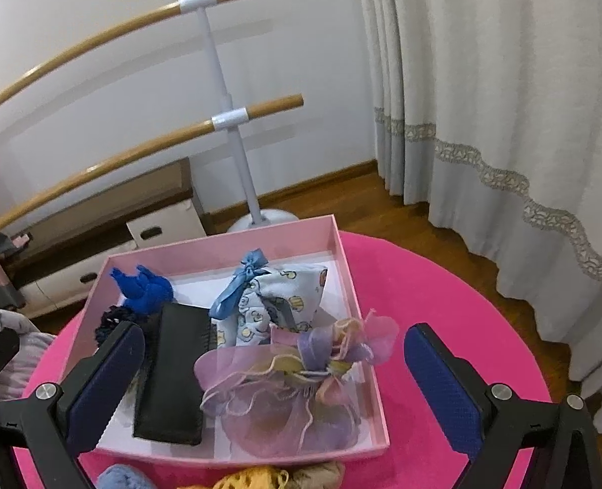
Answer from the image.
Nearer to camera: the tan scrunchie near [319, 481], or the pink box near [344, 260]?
The tan scrunchie.
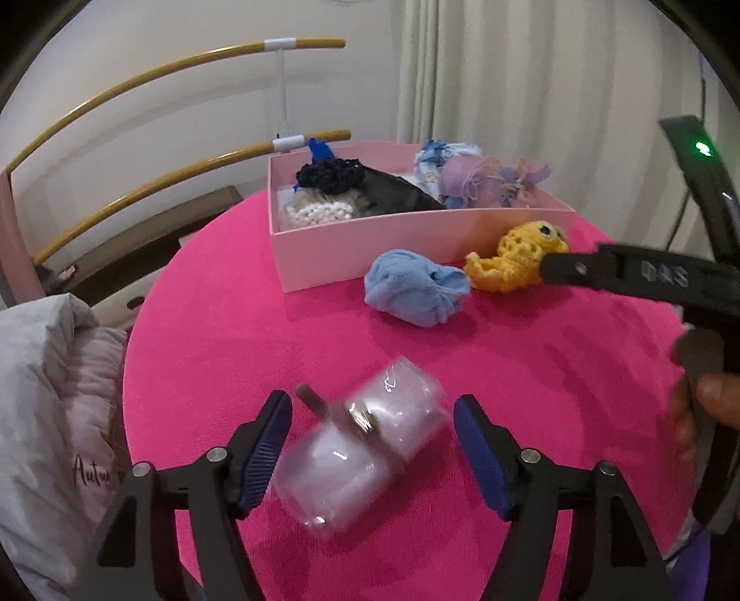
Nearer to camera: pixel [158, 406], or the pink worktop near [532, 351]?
Pixel [158, 406].
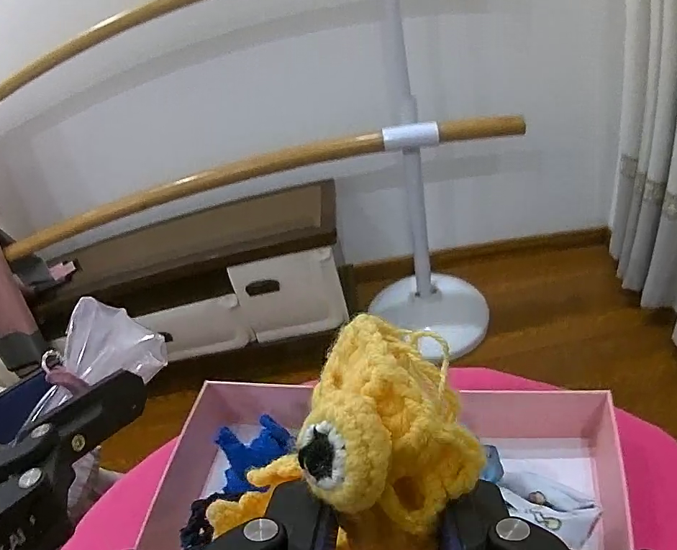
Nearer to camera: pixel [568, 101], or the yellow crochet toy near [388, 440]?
The yellow crochet toy near [388, 440].
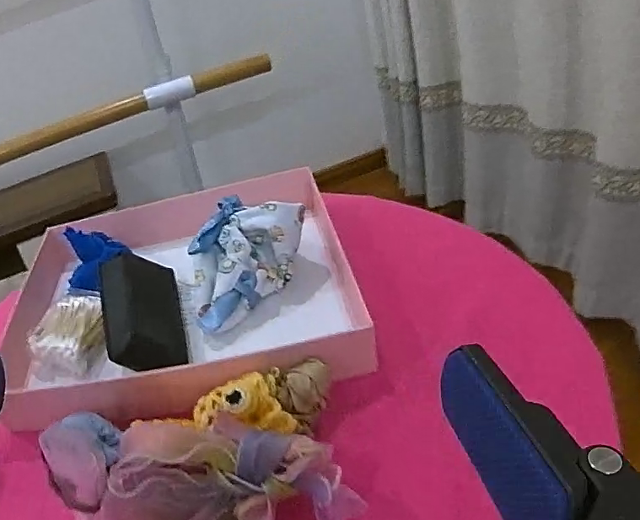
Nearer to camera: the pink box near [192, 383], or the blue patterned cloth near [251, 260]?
The pink box.
